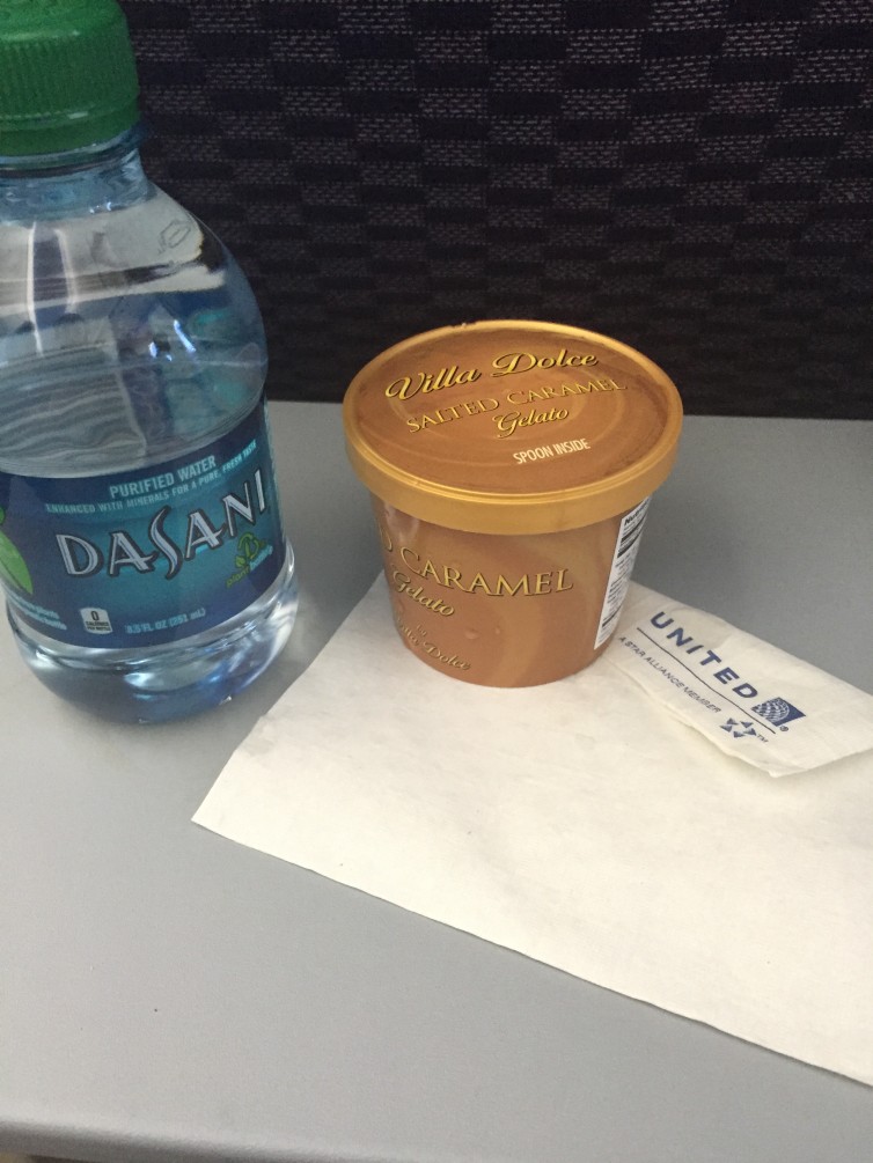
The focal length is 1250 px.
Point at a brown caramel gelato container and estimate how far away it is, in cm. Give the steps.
Position in the image: (511, 491)
Endpoints: (500, 683), (518, 319)
Size in the image = √((518 − 500)² + (683 − 319)²) = 364 px
Physical size ≈ 7.6 cm
Depth = focal length × physical size ÷ size in the image = 1250 × 7.6 ÷ 364 = 26.1 cm
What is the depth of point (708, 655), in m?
0.28
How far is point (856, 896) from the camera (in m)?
0.23
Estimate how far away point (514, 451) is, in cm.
25.4
